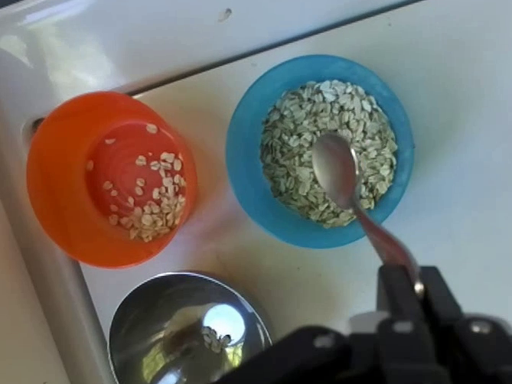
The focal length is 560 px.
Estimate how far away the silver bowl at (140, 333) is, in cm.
37.6
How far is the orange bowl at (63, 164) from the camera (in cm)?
39.5
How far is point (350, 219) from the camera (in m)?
0.373
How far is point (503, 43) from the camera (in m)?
0.361
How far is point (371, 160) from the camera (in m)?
0.362
